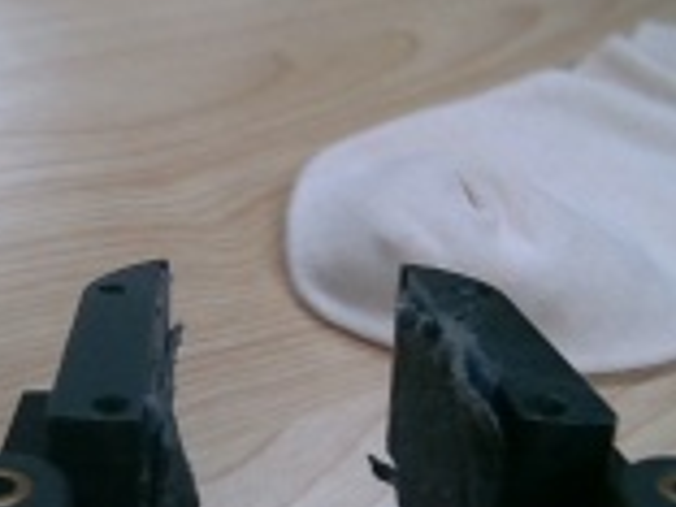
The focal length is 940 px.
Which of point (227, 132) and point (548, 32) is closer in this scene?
point (227, 132)

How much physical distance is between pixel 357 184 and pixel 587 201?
0.208 feet

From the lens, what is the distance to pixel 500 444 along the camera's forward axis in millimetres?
79

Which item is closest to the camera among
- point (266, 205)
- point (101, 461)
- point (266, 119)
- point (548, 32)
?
point (101, 461)

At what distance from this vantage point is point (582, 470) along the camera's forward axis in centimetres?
7.8

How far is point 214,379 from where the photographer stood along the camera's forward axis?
0.538ft

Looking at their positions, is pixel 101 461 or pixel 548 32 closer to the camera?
pixel 101 461

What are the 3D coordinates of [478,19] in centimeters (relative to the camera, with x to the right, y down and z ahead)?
(3.9, -6.6, 28.4)

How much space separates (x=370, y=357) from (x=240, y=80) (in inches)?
3.37

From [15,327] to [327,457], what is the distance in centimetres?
5.9

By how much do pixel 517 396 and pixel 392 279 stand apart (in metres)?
0.102

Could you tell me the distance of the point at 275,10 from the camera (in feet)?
0.844

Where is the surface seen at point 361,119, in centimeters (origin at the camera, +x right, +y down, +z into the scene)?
(0.5, -3.2, 23.2)

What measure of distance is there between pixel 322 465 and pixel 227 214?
6.1 cm

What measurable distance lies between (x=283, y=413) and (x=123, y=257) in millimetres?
44

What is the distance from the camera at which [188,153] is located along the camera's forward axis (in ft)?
0.675

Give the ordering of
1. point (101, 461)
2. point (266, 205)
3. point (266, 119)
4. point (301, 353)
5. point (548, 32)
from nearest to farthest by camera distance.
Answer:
point (101, 461)
point (301, 353)
point (266, 205)
point (266, 119)
point (548, 32)

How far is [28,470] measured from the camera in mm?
70

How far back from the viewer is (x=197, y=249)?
0.608ft

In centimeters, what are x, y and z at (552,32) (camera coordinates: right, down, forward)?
(6.0, -6.3, 29.1)

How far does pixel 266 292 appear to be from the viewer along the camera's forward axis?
18.3cm

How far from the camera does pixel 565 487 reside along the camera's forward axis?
7.8 centimetres
